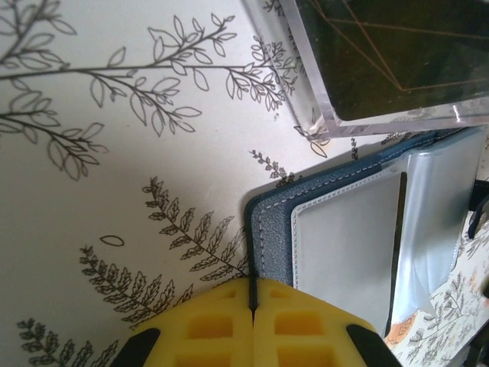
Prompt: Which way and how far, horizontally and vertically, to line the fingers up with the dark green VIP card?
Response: right: 0.030 m / up: 0.069 m

